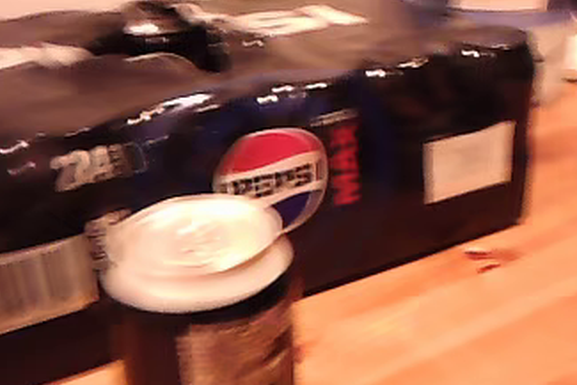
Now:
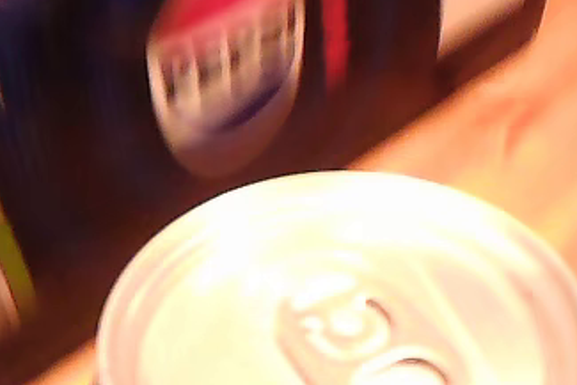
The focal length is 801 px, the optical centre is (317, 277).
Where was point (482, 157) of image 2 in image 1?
[456, 282]
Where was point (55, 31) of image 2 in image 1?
[176, 158]
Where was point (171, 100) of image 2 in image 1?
hidden
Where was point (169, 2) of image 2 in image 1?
[239, 153]
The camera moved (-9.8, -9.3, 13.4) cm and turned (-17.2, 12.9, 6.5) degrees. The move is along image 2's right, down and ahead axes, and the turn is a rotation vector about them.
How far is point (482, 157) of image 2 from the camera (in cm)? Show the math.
Same point in image 1: (456, 282)
Lens distortion: small
Corrected for the turn = (456, 282) rotated by (17.2, -12.9, -6.5) degrees = (261, 29)
Parallax in x = 261 - 482 = -221 px
Pixels from centre = 261 - 317 = -56 px
Depth = (focal length * move right - pixels from centre * move ahead) / parallax = (801 * (-9.8) - (-56) * 13.4) / (-221) = (-7849.8 - (-750.4)) / (-221) = -7099.4 / (-221) = 32.1 cm
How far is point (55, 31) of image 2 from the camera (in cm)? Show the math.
Same point in image 1: (176, 158)
Lens distortion: small
Corrected for the turn = (176, 158) rotated by (17.2, -12.9, -6.5) degrees = (-77, -96)
Parallax in x = -77 - 55 = -132 px
Pixels from centre = -77 - 317 = -394 px
Depth = (focal length * move right - pixels from centre * move ahead) / parallax = (801 * (-9.8) - (-394) * 13.4) / (-132) = (-7849.8 - (-5279.6)) / (-132) = -2570.2 / (-132) = 19.5 cm
